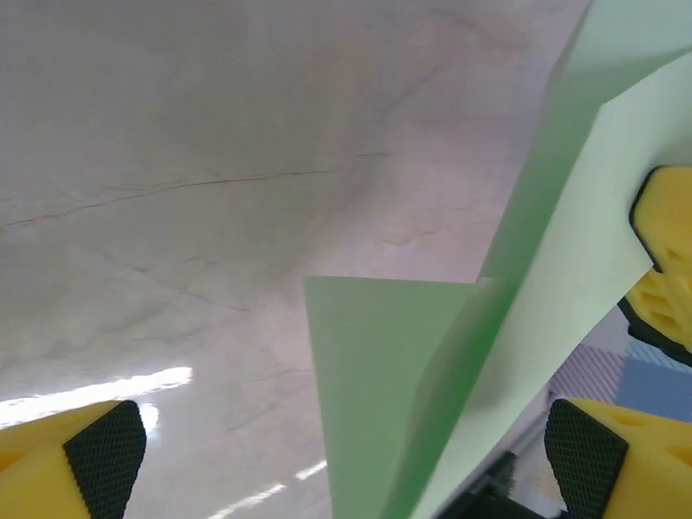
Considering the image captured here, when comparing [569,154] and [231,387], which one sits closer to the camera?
[569,154]

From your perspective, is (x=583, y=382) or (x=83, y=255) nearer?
(x=83, y=255)

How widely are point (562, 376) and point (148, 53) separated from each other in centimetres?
70.4

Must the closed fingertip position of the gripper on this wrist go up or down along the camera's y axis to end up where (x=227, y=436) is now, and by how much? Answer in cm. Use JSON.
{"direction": "down", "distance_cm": 3.5}

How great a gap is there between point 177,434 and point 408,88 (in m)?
0.189

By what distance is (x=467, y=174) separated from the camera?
0.939ft

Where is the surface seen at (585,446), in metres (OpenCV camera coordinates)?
(0.046, 0.035, 0.079)

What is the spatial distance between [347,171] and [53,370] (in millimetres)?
135

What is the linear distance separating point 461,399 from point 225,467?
4.90 inches

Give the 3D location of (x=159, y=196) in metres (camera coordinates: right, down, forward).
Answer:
(-0.056, -0.020, 0.131)

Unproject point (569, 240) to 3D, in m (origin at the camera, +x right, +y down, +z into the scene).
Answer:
(0.050, -0.004, 0.092)

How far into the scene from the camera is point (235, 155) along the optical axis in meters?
0.148

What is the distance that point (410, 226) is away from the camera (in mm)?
244

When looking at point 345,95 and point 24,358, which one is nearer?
point 24,358

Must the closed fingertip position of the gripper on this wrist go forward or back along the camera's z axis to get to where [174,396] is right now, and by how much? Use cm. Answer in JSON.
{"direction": "forward", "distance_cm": 5.5}

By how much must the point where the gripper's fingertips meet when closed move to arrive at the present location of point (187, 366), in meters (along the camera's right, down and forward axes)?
(-0.055, 0.002, 0.057)

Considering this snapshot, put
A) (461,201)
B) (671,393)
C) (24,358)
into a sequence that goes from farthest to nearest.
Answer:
(671,393), (461,201), (24,358)

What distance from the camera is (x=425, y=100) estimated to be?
231mm

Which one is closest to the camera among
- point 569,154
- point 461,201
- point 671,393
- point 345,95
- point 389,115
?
point 569,154

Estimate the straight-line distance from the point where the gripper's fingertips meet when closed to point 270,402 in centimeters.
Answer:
10.1

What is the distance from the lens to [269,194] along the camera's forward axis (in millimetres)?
163

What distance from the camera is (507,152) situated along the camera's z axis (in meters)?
0.332

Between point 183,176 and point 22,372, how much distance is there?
70 mm

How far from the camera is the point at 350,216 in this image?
0.664ft

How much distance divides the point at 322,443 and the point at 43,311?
0.498ft

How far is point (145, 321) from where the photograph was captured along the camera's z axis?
0.443 feet

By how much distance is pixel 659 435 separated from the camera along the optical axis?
7.1 centimetres
